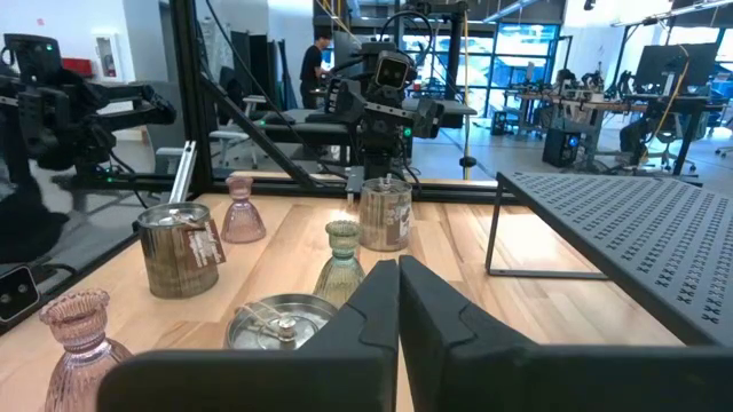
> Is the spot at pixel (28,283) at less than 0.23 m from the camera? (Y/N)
N
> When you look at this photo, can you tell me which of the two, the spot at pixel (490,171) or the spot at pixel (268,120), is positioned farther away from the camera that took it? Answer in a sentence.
Between the spot at pixel (490,171) and the spot at pixel (268,120), the one lying at greater depth is the spot at pixel (490,171).
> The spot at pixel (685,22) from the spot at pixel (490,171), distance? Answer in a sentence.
The spot at pixel (685,22) and the spot at pixel (490,171) sit about 3.00 m from each other.
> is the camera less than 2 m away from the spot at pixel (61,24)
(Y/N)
N
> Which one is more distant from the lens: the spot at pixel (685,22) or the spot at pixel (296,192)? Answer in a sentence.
Seen from the camera, of the spot at pixel (685,22) and the spot at pixel (296,192) the further one is the spot at pixel (685,22).
